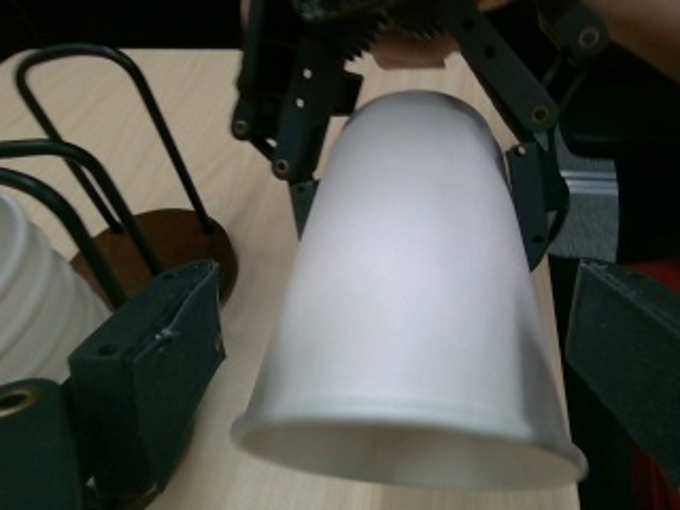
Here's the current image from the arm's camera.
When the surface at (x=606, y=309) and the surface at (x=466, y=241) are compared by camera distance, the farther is the surface at (x=466, y=241).
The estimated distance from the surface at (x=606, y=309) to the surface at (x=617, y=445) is 220mm.
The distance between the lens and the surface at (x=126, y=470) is 70mm.
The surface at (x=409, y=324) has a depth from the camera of 85mm.
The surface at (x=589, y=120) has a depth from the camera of 362mm.
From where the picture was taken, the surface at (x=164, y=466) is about 74mm away.
